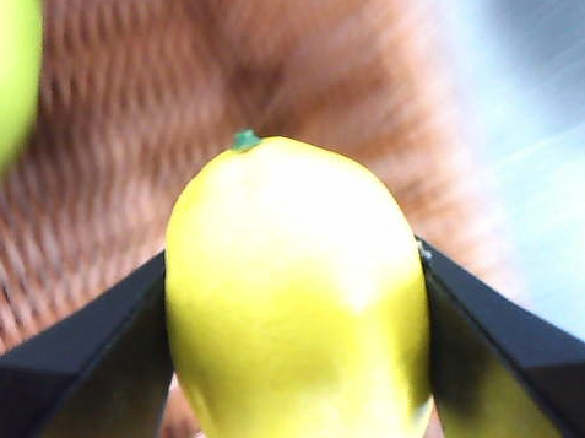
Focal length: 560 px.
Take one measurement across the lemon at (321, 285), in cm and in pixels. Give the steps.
True size ≈ 4.8 cm
Edges: (166, 285), (423, 285)
Size in pixels = 423 − 166 = 257 px
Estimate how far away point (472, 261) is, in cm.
16.8
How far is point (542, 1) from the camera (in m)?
0.254
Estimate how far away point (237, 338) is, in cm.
9.3
